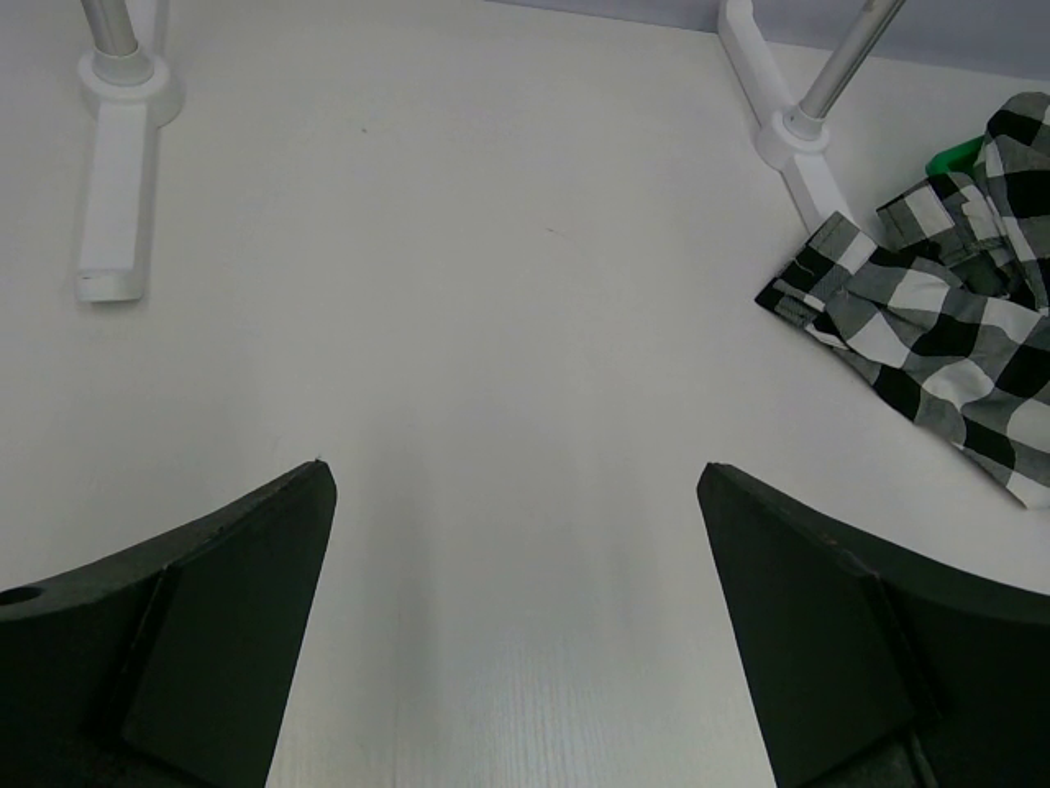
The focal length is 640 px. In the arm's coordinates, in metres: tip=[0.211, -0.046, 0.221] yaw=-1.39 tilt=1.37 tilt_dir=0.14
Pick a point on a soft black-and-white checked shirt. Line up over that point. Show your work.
Soft black-and-white checked shirt: at (939, 319)
Going straight down, the gripper lands at: (441, 626)
Gap right in the picture ~ 0.346 m
Gap up in the picture ~ 0.225 m
Picture right, in the arm's axes = (cos(yaw), sin(yaw)) = (cos(-1.39), sin(-1.39)) = (0.180, -0.984)
Picture up, in the arm's axes = (-sin(yaw), cos(yaw)) = (0.984, 0.180)
Move = gap right * picture right + gap up * picture up = 0.346 * (0.180, -0.984) + 0.225 * (0.984, 0.180) = (0.284, -0.300) m
Goal = tip + move = (0.211, -0.046) + (0.284, -0.300) = (0.495, -0.346) m
Length of the move = sqrt(0.284**2 + (-0.300)**2) = 0.413 m
Lined up to begin with (within 0.02 m)? 0.413 >= 0.02, so no
